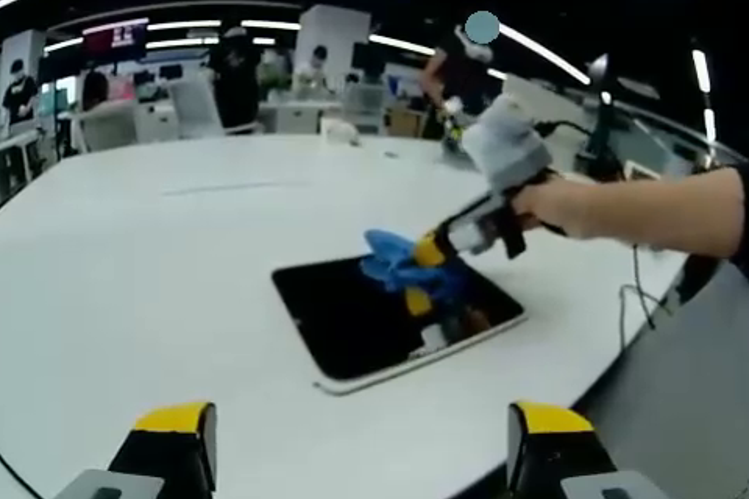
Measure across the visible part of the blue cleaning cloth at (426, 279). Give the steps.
True size ≈ 10.1 cm
Endpoints: (373, 254), (460, 295)
Size in the image = √((460 − 373)² + (295 − 254)²) = 96 px
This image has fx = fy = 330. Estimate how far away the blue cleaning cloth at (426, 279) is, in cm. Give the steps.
Depth = focal length × true size ÷ size in the image = 330 × 10.1 ÷ 96 = 34.7 cm
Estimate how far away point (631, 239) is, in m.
0.203
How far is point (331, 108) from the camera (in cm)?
276.9
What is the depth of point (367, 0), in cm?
422.5
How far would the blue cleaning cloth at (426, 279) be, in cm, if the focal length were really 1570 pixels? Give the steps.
Depth = focal length × true size ÷ size in the image = 1570 × 10.1 ÷ 96 = 165.2 cm
